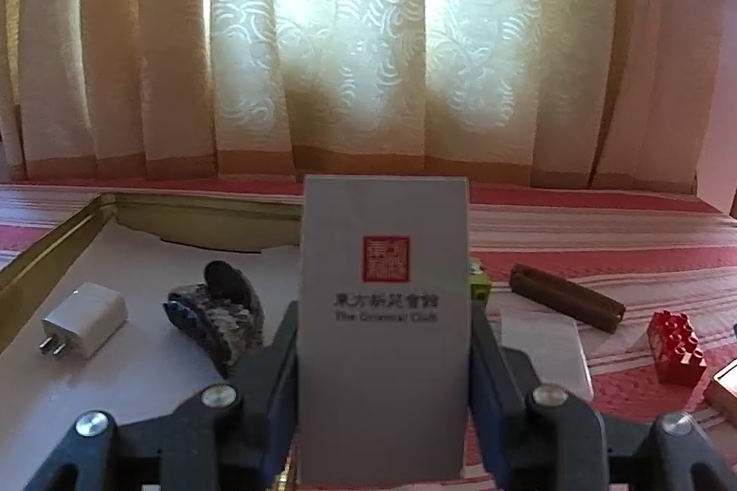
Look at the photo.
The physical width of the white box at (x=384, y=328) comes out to 0.039 m.
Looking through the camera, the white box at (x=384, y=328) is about 0.095 m away.
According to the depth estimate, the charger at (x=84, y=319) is 0.202 m from the camera.
